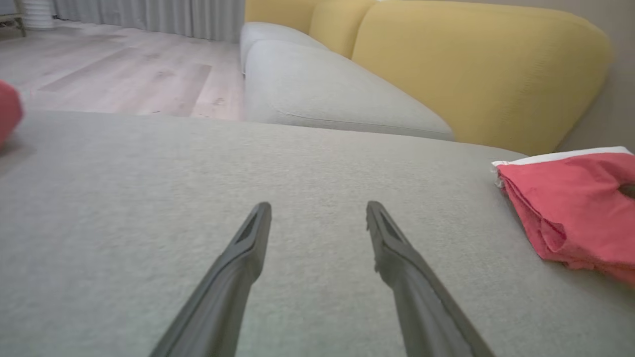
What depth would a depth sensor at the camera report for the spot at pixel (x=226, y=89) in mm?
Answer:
1611 millimeters
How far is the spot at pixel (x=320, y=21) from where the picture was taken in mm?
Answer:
2135 millimeters
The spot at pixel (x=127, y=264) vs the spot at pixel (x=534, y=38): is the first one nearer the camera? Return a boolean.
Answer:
true
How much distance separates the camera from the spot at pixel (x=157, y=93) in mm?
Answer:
1355 millimeters
